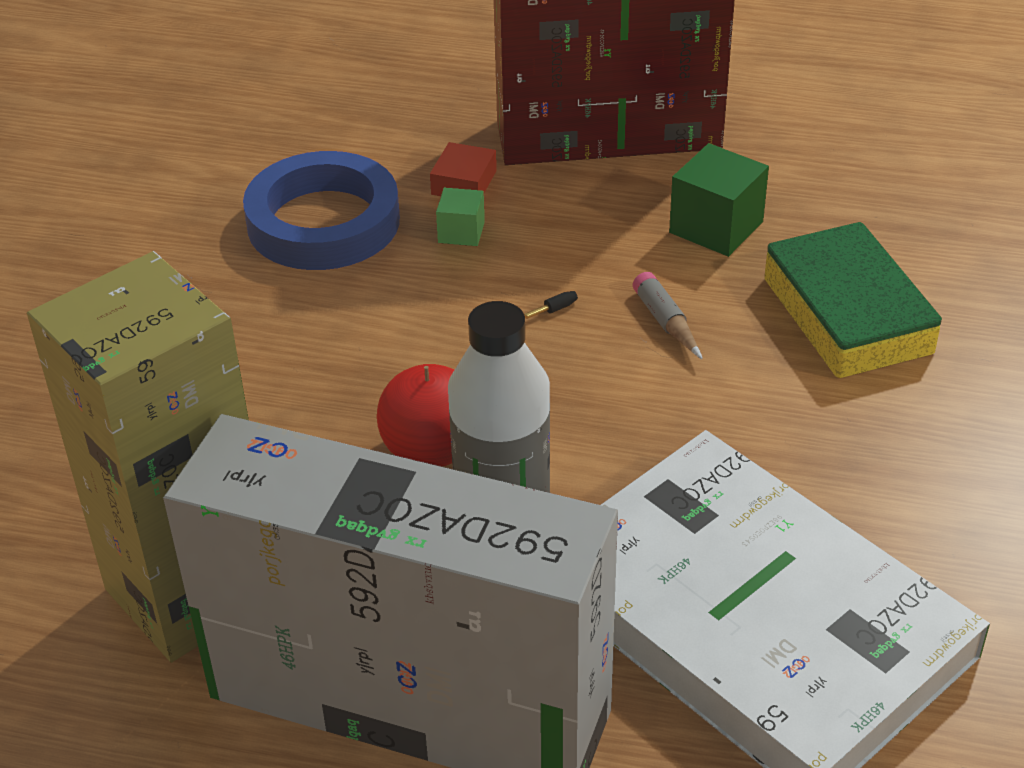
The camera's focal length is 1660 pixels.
Which has the larger distance to the camera, the box seen at <397, 598> or the block seen at <718, 199>?
the block
Which has the larger distance to the camera, point <739, 365> or the bottle seen at <500, 402>?
point <739, 365>
Which has the larger distance to the camera, point <184, 638> or the plug seen at <554, 303>?
the plug seen at <554, 303>
Which has the larger distance to the camera, point <229, 752> or point <559, 154>?
point <559, 154>
